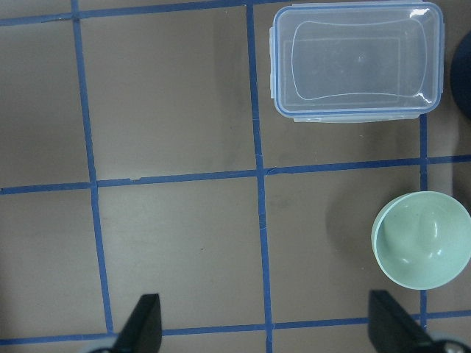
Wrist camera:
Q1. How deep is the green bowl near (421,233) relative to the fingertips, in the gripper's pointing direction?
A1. 34 cm.

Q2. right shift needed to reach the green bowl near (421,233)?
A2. Yep.

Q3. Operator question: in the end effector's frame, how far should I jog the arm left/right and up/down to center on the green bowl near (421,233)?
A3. 26 cm right; 6 cm down.

